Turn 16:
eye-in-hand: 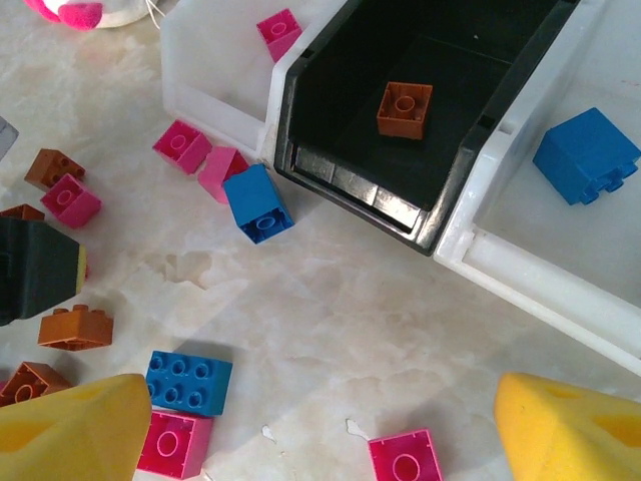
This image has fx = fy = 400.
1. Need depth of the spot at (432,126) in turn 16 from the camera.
283 mm
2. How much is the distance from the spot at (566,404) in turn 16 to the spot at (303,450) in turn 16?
184 mm
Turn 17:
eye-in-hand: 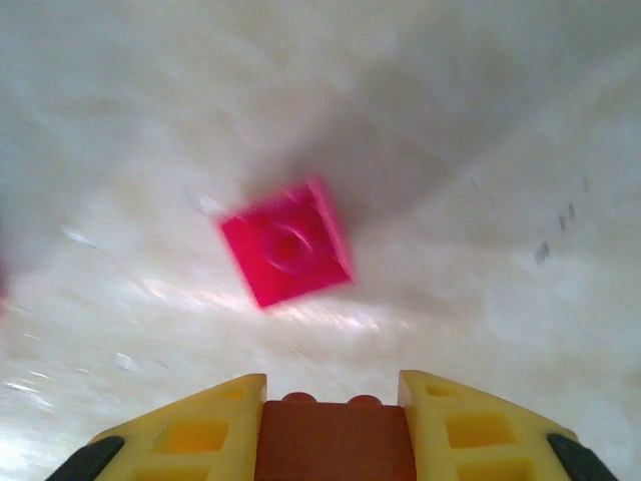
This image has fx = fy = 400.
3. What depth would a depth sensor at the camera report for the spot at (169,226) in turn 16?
308 mm
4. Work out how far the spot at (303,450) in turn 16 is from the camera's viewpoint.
225 mm
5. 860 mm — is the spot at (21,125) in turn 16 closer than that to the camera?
Yep
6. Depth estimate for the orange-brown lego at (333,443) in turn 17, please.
72 mm
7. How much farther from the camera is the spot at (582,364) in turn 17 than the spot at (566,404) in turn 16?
67 mm
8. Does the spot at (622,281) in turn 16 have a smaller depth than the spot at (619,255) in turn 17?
Nope
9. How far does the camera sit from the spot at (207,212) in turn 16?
304 mm
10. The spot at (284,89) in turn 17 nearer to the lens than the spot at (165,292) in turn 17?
Yep
